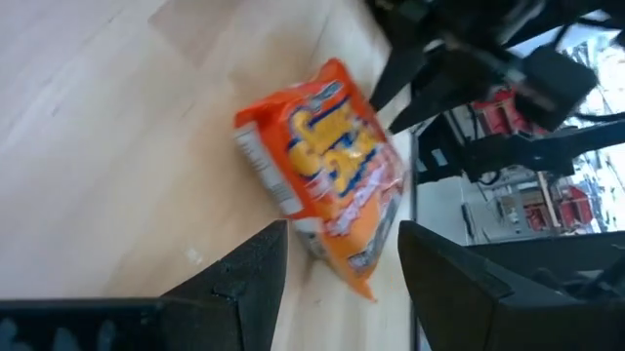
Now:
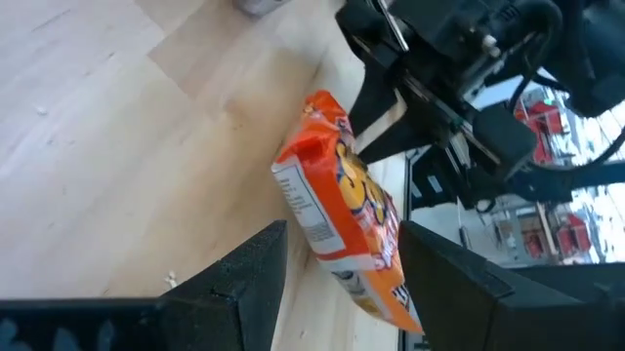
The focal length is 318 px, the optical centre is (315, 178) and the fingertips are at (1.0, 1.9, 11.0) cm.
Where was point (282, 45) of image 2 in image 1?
[281, 17]
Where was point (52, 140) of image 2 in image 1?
[56, 110]
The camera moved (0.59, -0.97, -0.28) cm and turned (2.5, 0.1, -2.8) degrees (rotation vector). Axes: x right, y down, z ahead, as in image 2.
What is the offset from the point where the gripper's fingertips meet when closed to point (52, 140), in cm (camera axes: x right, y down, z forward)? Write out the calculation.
In image 1: (56, 110)
Lens distortion: small
Without the rotation = (56, 110) rotated by (-2.5, -0.1, 2.8) degrees = (61, 112)
Disparity in y = 112 - 140 = -28 px
Pixels from centre = 112 - 178 = -66 px
Depth = (focal length * move down - pixels from centre * move ahead) / disparity = (318 * (-0.97) - (-66) * (-0.28)) / (-28) = (-308.46 - 18.48) / (-28) = -326.94 / (-28) = 11.7 cm
Right of the camera = (x - centre x) * depth / focal length = (52 - 315) * 11.7 / 318 = -9.7 cm
Down from the camera = (y - centre y) * depth / focal length = (140 - 178) * 11.7 / 318 = -1.4 cm
Offset = (right, down, depth) - fingertips = (-9.7, -1.4, 11.7) - (1.0, 1.9, 11.0) = (-10.7, -3.3, 0.7) cm
Would closing now pinch that exact spot? no
